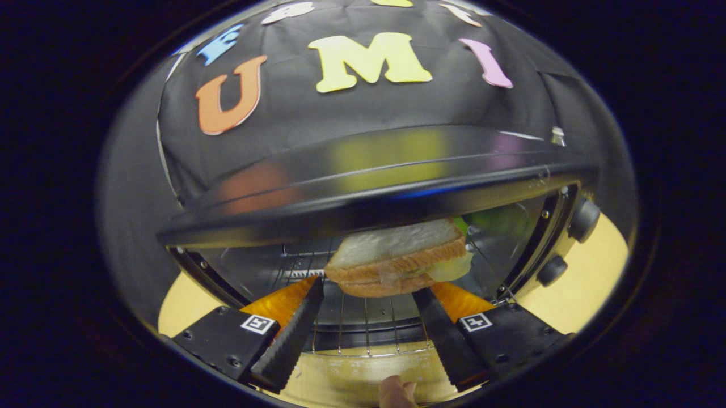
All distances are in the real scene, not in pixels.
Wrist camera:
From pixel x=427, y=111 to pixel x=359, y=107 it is nineteen centimetres.
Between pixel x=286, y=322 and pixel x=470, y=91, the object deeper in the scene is pixel x=470, y=91.
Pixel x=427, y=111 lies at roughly forty-three centimetres from the camera.
